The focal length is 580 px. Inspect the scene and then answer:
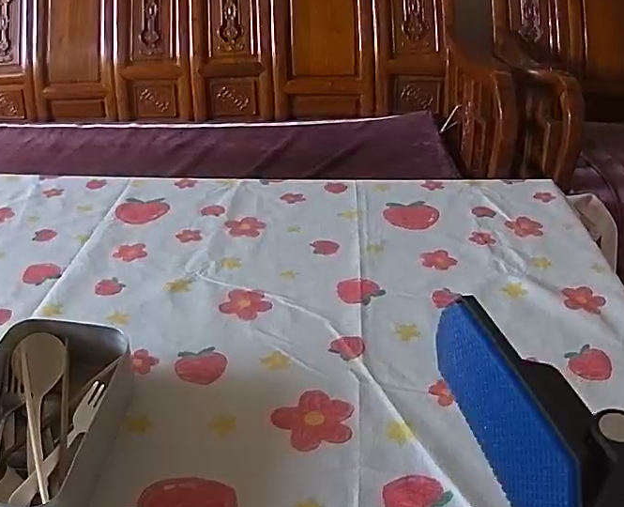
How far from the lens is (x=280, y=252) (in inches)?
28.21

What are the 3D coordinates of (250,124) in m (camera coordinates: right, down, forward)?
(-0.153, -0.322, 1.417)

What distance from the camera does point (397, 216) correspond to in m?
0.792

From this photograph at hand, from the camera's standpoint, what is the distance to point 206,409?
19.35 inches

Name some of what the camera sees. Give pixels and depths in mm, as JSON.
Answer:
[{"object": "utensils", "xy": [43, 422], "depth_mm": 436}]

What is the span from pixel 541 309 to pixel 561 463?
0.566 metres

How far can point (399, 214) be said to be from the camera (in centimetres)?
79.1

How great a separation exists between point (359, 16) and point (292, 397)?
1.139m

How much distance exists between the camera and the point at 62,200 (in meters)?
0.831

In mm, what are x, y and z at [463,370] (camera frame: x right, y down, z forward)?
(32, 25, 117)

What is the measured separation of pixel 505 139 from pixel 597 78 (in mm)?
696

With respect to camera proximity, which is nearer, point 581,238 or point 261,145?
point 581,238

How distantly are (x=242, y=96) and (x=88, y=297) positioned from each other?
0.957m

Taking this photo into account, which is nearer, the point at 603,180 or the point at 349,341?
the point at 349,341

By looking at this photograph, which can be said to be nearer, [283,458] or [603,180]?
[283,458]

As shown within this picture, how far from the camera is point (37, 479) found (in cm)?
38.0

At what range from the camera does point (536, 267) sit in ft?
2.211

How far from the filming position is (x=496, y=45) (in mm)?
1333
